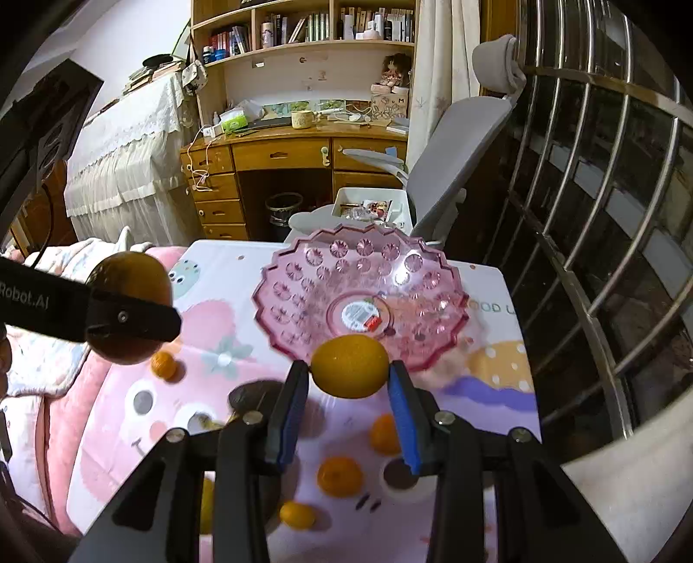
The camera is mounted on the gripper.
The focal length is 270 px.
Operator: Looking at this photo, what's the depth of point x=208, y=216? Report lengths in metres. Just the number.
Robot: 1.319
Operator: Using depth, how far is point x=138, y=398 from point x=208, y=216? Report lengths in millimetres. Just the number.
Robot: 1307
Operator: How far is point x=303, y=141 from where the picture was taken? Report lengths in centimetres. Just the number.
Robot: 98.5
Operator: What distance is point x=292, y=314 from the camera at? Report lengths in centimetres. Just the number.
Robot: 34.9
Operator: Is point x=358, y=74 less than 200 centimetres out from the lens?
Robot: Yes
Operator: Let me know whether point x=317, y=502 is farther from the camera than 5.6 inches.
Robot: Yes
